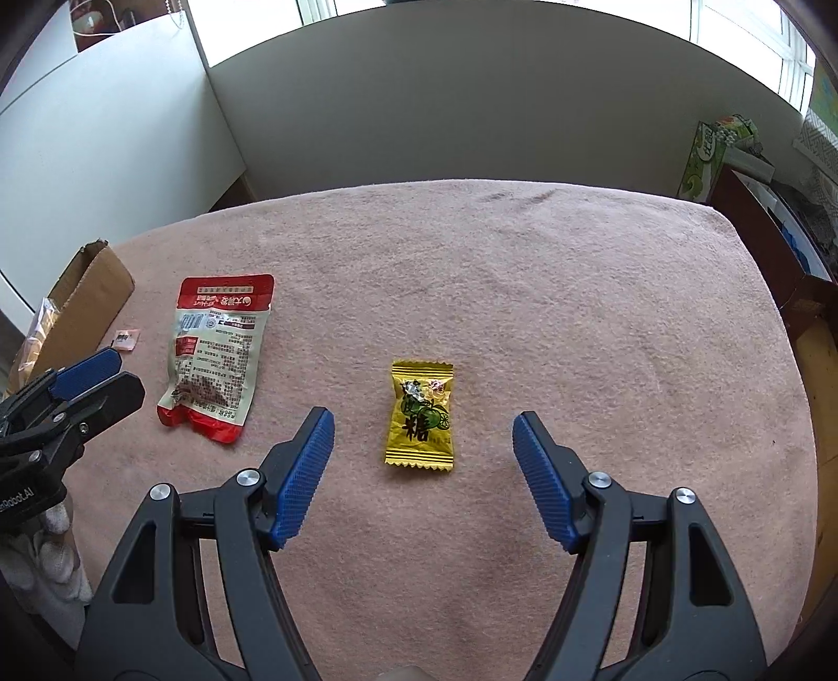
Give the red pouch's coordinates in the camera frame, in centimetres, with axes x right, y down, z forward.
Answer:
(-11.9, -1.0, 16.8)
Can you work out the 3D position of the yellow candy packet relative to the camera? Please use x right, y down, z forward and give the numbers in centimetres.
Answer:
(0.0, 3.9, 12.9)
